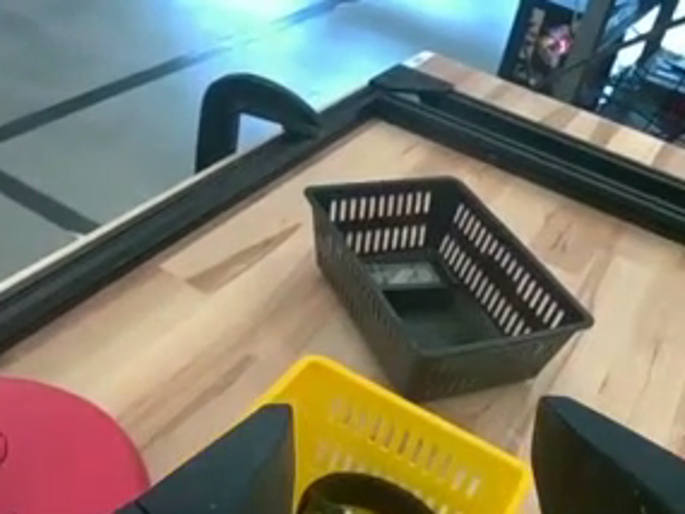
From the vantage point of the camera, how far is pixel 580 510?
87mm

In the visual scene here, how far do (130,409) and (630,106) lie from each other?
249.9cm

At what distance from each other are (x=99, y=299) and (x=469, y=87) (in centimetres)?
47.0

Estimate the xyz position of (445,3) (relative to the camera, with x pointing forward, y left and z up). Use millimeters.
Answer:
(3725, -489, 1193)

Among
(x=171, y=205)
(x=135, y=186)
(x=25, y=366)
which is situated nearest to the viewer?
(x=25, y=366)

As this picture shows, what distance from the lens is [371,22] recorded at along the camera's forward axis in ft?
11.00

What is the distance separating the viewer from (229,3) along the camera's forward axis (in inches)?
129.87

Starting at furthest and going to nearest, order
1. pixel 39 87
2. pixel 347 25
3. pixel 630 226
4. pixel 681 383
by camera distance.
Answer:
pixel 347 25
pixel 39 87
pixel 630 226
pixel 681 383

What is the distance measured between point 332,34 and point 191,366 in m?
2.92

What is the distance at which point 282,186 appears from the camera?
22.88 inches

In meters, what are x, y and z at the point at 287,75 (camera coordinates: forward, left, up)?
(2.782, 0.194, 0.637)

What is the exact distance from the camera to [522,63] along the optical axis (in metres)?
2.41

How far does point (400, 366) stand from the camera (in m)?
0.41

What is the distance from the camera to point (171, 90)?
2596mm

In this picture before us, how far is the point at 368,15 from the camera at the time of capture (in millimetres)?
3430

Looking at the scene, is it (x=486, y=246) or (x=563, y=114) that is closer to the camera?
(x=486, y=246)

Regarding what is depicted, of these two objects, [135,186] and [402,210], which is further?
[135,186]

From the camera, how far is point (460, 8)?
372.5 cm

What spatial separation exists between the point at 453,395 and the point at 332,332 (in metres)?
0.08

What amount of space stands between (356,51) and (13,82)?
1268mm

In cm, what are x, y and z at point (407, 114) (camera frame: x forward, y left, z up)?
(69.1, -5.7, 12.5)

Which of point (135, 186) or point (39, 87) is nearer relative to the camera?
point (135, 186)

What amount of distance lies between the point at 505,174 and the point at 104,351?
37.7cm
